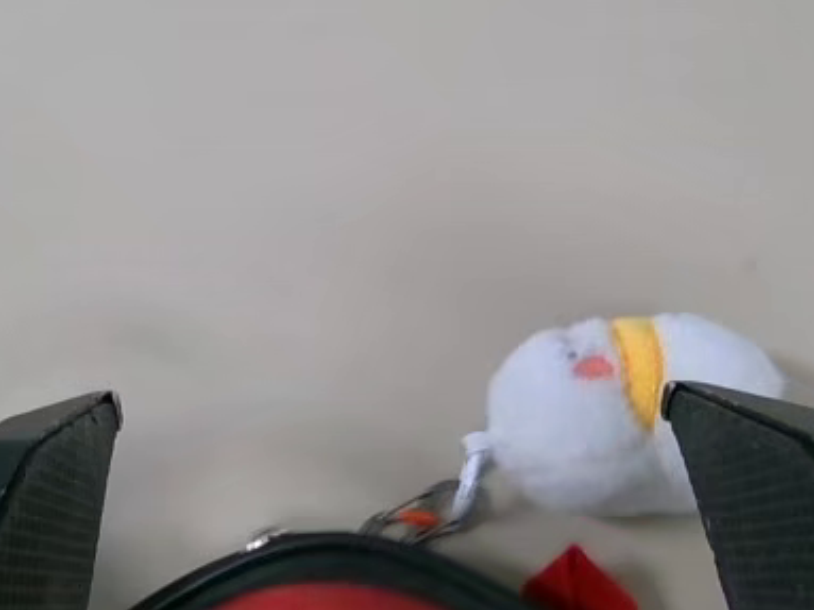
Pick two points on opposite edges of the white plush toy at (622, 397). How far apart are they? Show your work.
Physical size ≈ 4.8 cm
Edge pixels: (622, 319), (622, 515)
Size in the image = 515 - 319 = 196 px
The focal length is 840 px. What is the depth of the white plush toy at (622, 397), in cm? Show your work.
Depth = focal length * physical size / size in the image = 840 * 4.8 / 196 = 20.6 cm
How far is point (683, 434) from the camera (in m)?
0.104
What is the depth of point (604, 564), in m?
0.205
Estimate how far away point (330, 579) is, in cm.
21.5
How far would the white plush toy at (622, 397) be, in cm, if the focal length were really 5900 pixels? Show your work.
Depth = focal length * physical size / size in the image = 5900 * 4.8 / 196 = 144.5 cm
